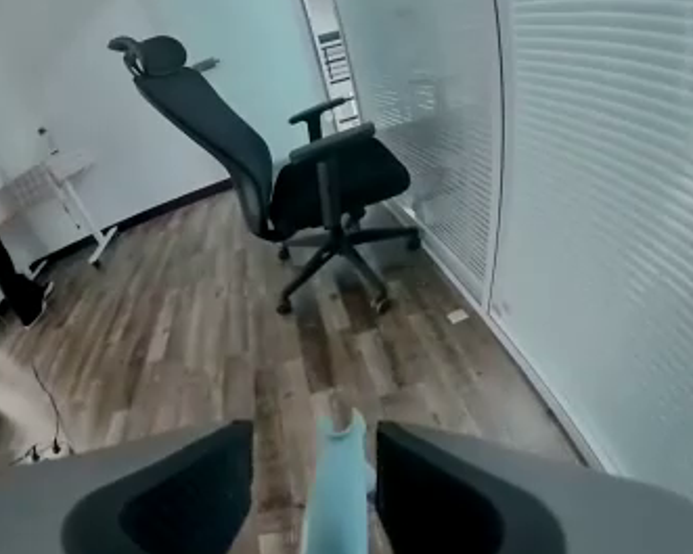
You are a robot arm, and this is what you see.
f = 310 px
how much further is the spot at x=32, y=268 than the spot at x=275, y=226 from the cam
Report lengths in metres. Digits only.
Answer: 1.18
camera to the spot at x=513, y=122 longer than camera to the spot at x=137, y=241? Answer yes or no.
Answer: no
Estimate the distance between the camera and the spot at x=34, y=159. Report lengths in metres. Digits only.
Answer: 1.83
Tell me how far into the scene the spot at x=105, y=113 sits, measured from the camera. Report lengths in metres. Digits only.
Answer: 1.87
camera to the spot at x=379, y=237 distance pls
Report lengths in metres. Digits only.
Answer: 1.33
What's the as-the-crow-flies distance from the spot at x=105, y=113 to the spot at x=275, y=226 (metres)? Digits only.
Answer: 2.12
Find the distance between the spot at x=32, y=268 and the spot at x=34, y=159. Report lengths in metres. Digits only.
Answer: 1.09
